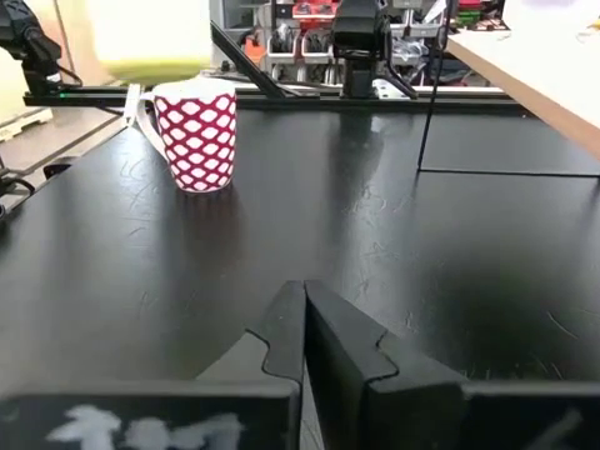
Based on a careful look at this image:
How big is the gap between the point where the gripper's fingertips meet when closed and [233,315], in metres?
0.188

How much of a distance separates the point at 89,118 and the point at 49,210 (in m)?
3.420

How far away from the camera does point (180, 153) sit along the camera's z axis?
409 mm

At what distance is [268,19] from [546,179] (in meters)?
2.715

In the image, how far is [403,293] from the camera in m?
0.313

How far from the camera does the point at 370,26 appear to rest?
2.049 ft

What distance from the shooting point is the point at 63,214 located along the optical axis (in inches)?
15.71

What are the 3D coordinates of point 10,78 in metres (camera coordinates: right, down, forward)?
(-2.110, -1.073, 2.714)

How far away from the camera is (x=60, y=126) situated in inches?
122.17

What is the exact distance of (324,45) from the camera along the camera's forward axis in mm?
2667

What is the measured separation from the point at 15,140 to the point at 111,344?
3361mm

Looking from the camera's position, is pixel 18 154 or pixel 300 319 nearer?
pixel 300 319

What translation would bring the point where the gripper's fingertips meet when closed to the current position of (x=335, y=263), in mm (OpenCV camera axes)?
(29, 13, 234)

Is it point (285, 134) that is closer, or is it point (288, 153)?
point (288, 153)

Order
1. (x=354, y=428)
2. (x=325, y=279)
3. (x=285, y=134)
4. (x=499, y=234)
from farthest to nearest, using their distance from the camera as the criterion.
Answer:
(x=285, y=134) → (x=499, y=234) → (x=325, y=279) → (x=354, y=428)

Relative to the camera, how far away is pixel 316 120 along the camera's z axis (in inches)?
26.62

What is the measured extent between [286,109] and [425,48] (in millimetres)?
2208

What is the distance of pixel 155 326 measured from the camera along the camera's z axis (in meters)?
0.272

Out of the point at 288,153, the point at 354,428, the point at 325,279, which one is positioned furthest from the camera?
the point at 288,153

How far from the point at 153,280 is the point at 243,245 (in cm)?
8.6

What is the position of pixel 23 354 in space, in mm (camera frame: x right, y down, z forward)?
(-182, 85, 245)

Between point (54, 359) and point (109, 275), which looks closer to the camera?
point (54, 359)

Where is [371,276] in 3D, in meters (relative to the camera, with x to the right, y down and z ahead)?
(0.056, 0.042, 0.329)

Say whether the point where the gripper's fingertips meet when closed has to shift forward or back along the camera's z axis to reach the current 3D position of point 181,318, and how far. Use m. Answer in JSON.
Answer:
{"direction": "forward", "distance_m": 0.171}

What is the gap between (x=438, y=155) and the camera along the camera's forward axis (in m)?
0.552

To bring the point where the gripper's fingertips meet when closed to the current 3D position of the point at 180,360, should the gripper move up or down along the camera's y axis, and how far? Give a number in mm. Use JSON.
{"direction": "down", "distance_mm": 67}

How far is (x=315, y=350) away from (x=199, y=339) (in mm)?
200
